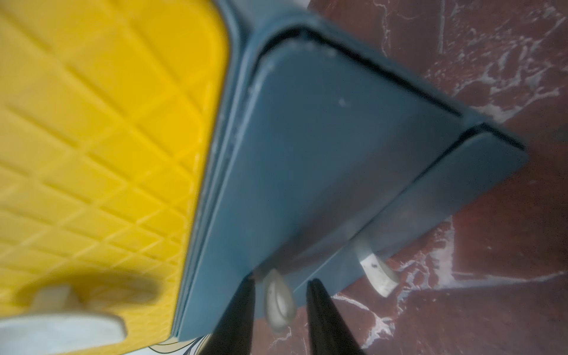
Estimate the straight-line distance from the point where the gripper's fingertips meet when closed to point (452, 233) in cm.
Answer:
11.8

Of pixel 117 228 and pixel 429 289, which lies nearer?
pixel 117 228

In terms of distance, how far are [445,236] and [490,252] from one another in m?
0.021

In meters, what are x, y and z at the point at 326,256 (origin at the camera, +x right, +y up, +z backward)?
(0.026, -0.041, -0.107)

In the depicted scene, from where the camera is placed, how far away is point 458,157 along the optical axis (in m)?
0.074

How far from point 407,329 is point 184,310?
0.158 meters

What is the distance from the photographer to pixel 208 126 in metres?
0.037

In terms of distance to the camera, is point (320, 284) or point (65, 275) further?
point (320, 284)

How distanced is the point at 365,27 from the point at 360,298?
245mm

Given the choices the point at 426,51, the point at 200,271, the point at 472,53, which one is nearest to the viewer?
the point at 200,271

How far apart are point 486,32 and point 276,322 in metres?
0.192

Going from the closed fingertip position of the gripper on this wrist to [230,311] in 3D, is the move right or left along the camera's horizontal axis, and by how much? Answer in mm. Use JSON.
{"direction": "left", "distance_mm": 18}

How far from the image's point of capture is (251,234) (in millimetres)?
66

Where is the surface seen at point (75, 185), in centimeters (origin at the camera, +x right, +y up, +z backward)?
(-3.9, -0.2, -3.8)

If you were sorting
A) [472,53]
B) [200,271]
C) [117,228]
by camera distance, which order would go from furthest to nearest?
1. [472,53]
2. [200,271]
3. [117,228]

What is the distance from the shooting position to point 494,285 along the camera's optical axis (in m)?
0.112

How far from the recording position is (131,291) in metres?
0.073

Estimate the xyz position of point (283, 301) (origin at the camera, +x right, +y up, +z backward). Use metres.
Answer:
(0.002, -0.052, -0.087)

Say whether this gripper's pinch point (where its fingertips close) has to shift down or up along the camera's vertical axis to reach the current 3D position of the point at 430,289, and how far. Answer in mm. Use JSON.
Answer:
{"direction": "down", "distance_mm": 23}

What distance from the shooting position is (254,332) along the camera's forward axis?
1.244 ft

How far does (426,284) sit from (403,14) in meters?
0.199

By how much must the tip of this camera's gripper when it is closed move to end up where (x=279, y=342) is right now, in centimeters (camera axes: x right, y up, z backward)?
(0.0, -18.6, -20.6)

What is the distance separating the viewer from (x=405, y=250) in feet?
0.502

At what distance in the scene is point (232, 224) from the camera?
0.059m

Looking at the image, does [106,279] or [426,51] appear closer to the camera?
[106,279]

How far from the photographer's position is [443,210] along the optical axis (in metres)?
0.115

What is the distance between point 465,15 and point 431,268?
6.22 inches
